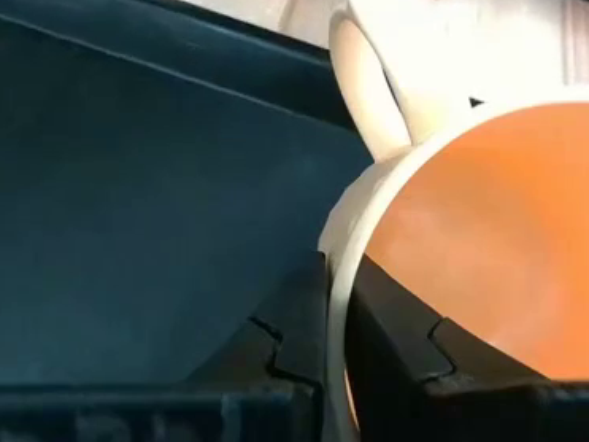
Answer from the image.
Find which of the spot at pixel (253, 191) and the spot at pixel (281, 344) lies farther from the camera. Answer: The spot at pixel (253, 191)
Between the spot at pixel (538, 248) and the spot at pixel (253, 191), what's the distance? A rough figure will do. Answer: Around 114 millimetres
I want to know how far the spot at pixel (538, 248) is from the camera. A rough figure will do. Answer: Around 139 millimetres
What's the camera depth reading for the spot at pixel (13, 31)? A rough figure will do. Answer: Around 221 millimetres
